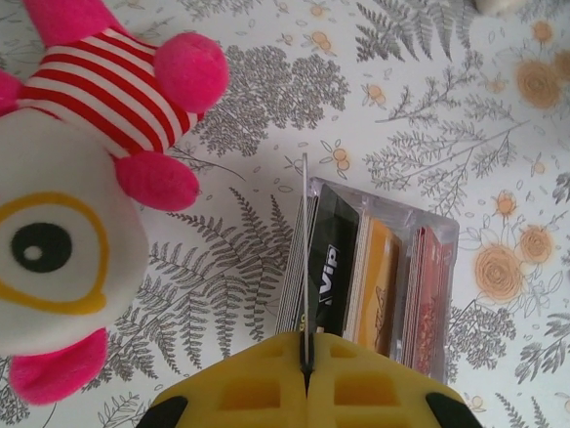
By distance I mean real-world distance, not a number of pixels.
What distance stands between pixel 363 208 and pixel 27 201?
0.155 meters

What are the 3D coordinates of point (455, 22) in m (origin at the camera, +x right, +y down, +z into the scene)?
(0.146, -0.164, 0.318)

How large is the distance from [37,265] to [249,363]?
126 millimetres

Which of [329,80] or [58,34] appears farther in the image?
[329,80]

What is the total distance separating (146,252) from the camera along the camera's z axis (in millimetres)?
202

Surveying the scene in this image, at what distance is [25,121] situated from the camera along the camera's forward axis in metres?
0.171

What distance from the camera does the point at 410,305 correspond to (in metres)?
0.207

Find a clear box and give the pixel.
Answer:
(442, 235)

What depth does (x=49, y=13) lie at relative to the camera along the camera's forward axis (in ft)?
0.639

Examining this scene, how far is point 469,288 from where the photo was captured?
0.268m

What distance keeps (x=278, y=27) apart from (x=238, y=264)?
182mm

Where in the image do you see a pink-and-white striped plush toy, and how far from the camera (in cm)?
(71,174), 17.1 cm

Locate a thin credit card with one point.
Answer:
[305,262]

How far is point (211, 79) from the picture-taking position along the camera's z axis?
20.1 centimetres

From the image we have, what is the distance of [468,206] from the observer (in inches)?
11.11

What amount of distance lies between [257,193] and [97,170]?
0.105 m

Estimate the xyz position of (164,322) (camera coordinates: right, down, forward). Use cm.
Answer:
(-7.3, 6.6, 23.3)

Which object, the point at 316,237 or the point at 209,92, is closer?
the point at 316,237

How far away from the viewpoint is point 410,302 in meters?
0.207

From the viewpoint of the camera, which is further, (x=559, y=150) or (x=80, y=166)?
(x=559, y=150)
